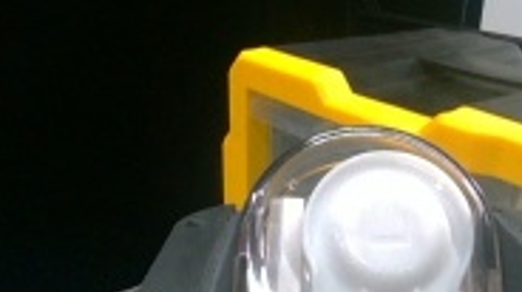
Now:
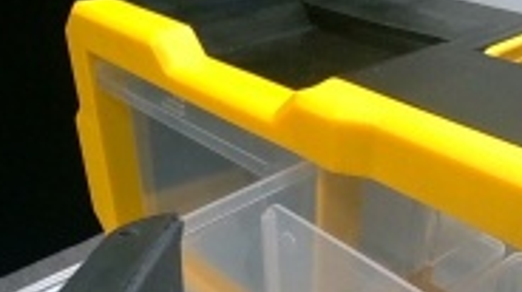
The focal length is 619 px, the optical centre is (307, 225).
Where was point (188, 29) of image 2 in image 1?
[338, 73]
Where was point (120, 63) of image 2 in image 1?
[279, 97]
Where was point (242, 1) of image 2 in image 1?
[370, 55]
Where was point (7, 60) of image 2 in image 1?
[87, 113]
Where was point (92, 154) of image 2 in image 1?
[234, 172]
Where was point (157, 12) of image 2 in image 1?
[310, 60]
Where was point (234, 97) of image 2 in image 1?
[383, 120]
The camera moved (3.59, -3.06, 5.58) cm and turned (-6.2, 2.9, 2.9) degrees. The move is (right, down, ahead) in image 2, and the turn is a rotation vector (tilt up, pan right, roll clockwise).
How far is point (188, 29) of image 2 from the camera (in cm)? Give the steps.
Match in image 1: (338, 73)
Lens distortion: small
Without the rotation = (338, 73) rotated by (6.2, -2.9, -2.9) degrees = (297, -1)
Parallax in x = 297 - 188 = 109 px
Pixels from centre = 297 - 307 = -10 px
Depth = (focal length * move right - pixels from centre * move ahead) / parallax = (619 * 3.59 - (-10) * 5.58) / 109 = (2222.21 - (-55.8)) / 109 = 2278.01 / 109 = 20.9 cm
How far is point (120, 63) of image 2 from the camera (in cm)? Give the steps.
Match in image 1: (279, 97)
Lens distortion: small
Without the rotation = (279, 97) rotated by (6.2, -2.9, -2.9) degrees = (238, 27)
Parallax in x = 238 - 120 = 118 px
Pixels from centre = 238 - 307 = -69 px
Depth = (focal length * move right - pixels from centre * move ahead) / parallax = (619 * 3.59 - (-69) * 5.58) / 118 = (2222.21 - (-385.02)) / 118 = 2607.23 / 118 = 22.1 cm
